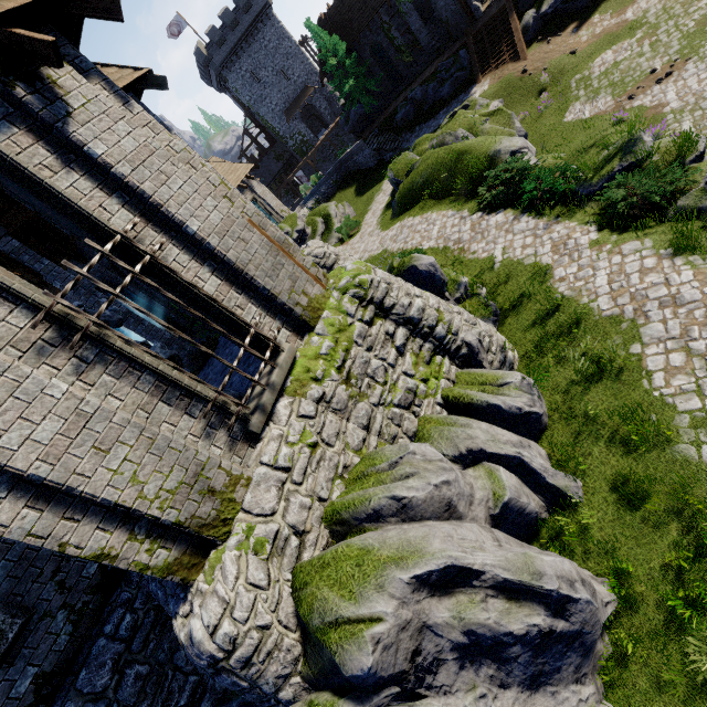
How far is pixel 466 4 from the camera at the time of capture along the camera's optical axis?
27672 mm

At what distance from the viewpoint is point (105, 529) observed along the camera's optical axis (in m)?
4.18

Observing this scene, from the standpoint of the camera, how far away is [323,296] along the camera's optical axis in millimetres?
7266

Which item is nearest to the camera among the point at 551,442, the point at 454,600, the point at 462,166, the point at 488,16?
the point at 454,600

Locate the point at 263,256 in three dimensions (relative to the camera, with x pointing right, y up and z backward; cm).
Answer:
(-165, 177, -647)

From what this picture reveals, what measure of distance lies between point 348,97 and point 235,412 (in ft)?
139

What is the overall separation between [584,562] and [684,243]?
7.49m

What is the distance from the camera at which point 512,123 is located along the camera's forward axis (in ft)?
65.1

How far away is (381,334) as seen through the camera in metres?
7.53

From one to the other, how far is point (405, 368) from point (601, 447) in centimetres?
413

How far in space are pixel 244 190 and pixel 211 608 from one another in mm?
31083

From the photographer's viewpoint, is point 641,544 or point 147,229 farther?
point 641,544

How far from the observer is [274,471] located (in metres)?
5.44

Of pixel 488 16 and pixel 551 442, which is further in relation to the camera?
pixel 488 16

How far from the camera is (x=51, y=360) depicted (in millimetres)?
4223

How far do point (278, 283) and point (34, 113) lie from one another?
12.6 feet

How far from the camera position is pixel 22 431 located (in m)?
3.75

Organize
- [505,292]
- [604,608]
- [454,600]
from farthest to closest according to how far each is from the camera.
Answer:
1. [505,292]
2. [604,608]
3. [454,600]

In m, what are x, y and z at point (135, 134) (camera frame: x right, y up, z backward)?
(-3.32, 3.33, -5.38)

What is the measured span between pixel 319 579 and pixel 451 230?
1384 centimetres

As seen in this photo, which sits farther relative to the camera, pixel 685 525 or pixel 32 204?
pixel 685 525

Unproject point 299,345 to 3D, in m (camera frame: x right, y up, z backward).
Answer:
(-1.03, 0.16, -6.82)

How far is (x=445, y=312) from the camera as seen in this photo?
8414 mm
